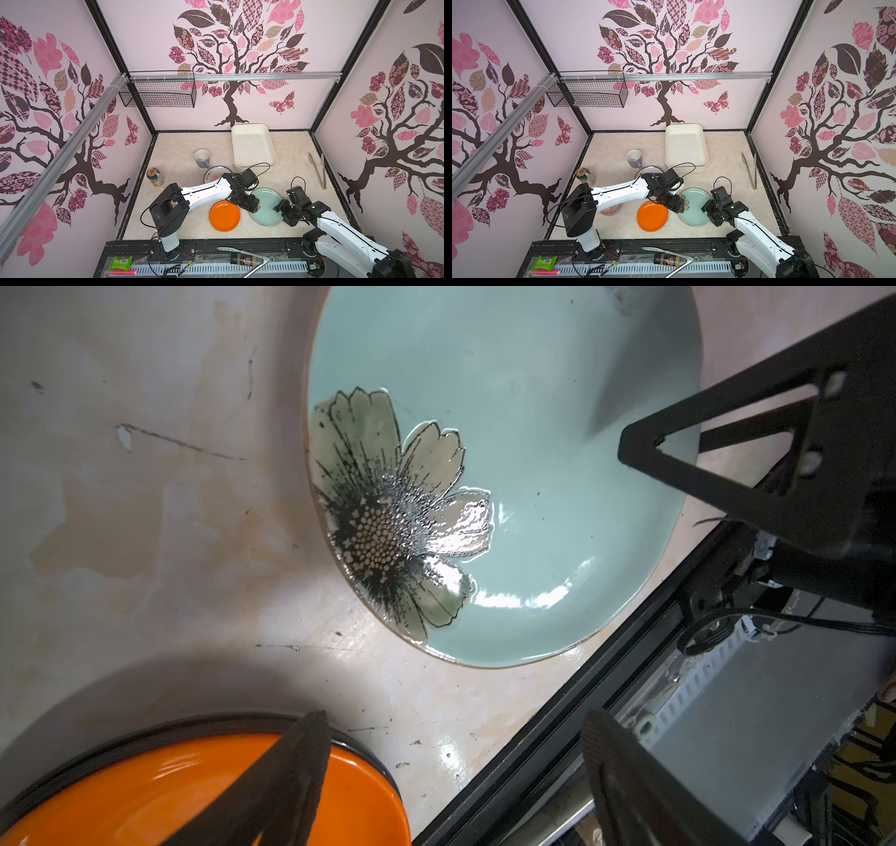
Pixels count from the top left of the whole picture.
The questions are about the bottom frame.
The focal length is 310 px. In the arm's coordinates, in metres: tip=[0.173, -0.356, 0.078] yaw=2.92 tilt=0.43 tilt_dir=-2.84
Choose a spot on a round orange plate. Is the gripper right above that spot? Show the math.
Round orange plate: pixel (145, 790)
Spot straight below the gripper: (397, 631)
Error right in the picture ≈ -0.094 m
Error up in the picture ≈ -0.028 m
Picture right, in the arm's axes = (cos(yaw), sin(yaw)) = (cos(2.92), sin(2.92)) = (-0.976, 0.220)
Picture up, in the arm's axes = (-sin(yaw), cos(yaw)) = (-0.220, -0.976)
Move = error right × picture right + error up × picture up = -0.094 × (-0.976, 0.220) + (-0.028) × (-0.220, -0.976) = (0.098, 0.007) m
New position = tip + move = (0.173, -0.356) + (0.098, 0.007) = (0.271, -0.349) m
Length of the move = √(0.098² + 0.007²) = 0.098 m
Lined up (within 0.02 m)? 0.098 ≥ 0.02, so no
